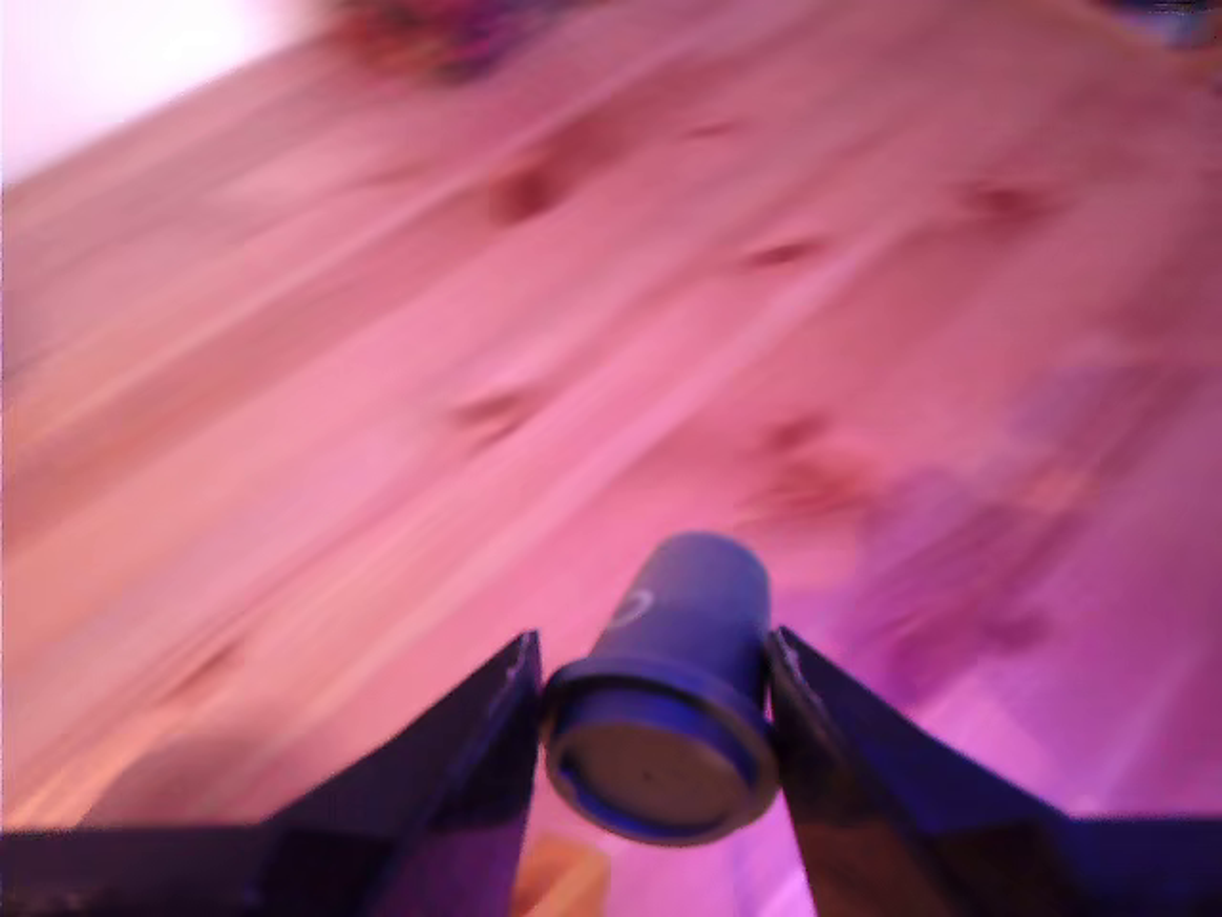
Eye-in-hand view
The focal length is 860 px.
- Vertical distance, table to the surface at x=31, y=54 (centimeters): 6.7
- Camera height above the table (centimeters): 28.2
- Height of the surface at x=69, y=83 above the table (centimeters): 4.8
